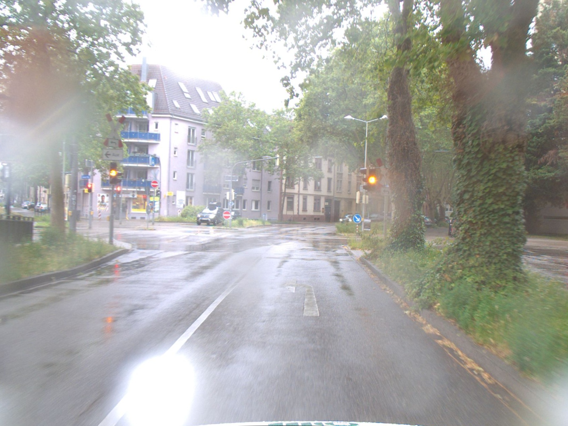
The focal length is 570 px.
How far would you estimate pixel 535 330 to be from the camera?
5184mm

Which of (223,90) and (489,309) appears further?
(223,90)

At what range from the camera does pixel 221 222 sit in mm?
45206

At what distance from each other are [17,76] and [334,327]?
1566 cm

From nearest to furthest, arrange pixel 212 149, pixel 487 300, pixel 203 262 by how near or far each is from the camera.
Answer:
pixel 487 300 → pixel 203 262 → pixel 212 149

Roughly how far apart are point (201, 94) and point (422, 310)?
71.6 metres

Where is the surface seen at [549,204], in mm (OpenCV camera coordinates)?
(27069, -830, 58430)

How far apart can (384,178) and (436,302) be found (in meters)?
13.4

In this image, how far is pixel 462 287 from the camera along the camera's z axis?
24.7ft

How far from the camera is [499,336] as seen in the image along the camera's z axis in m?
5.97

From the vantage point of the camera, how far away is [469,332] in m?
6.83

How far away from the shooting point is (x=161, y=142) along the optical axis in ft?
225

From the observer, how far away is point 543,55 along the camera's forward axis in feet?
27.5

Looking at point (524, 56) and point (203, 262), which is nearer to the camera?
point (524, 56)

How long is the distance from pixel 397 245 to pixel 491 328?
11156 mm

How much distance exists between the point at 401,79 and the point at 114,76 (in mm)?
9355

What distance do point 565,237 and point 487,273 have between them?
4240cm

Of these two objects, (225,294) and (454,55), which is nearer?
(454,55)

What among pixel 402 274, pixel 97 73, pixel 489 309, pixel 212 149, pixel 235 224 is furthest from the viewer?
pixel 212 149

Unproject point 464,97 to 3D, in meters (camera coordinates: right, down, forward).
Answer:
(3.03, -1.85, 9.64)

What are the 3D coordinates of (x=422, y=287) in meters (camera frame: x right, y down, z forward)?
(2.30, 1.17, 9.54)

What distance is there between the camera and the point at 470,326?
6.89m

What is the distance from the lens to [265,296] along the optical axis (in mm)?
10531
